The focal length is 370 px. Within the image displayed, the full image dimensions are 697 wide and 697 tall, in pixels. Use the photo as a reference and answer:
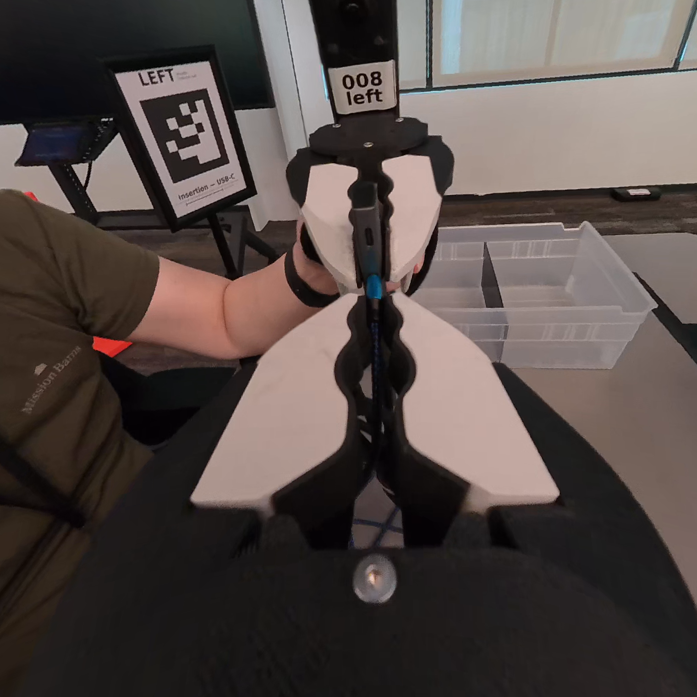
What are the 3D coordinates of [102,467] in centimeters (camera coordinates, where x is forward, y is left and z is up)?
(43.1, 25.7, -12.3)

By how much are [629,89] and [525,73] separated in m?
0.665

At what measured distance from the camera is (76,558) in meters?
0.386

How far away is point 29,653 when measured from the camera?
36.0 centimetres

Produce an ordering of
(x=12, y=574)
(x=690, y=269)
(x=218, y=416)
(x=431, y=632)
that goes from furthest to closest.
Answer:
(x=690, y=269)
(x=12, y=574)
(x=218, y=416)
(x=431, y=632)

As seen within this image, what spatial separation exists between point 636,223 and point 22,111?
3105 mm

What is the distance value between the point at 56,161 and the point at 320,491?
5.999ft

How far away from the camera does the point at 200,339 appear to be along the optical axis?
0.476 m

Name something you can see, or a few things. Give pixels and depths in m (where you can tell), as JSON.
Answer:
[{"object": "blue braided USB-C cable", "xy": [376, 357]}, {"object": "hub", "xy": [366, 228], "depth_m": 0.130}, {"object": "clear divided bin", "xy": [560, 310]}]

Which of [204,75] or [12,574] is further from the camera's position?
[204,75]

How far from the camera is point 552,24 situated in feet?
6.594

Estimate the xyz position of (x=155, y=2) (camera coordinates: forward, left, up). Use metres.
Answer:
(1.103, 0.580, 1.061)

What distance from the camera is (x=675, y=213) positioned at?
2.176 m

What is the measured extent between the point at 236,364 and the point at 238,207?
5.946ft

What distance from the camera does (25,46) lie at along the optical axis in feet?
4.122

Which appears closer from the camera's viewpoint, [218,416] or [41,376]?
[218,416]

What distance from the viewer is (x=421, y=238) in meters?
0.151

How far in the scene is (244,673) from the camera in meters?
0.046
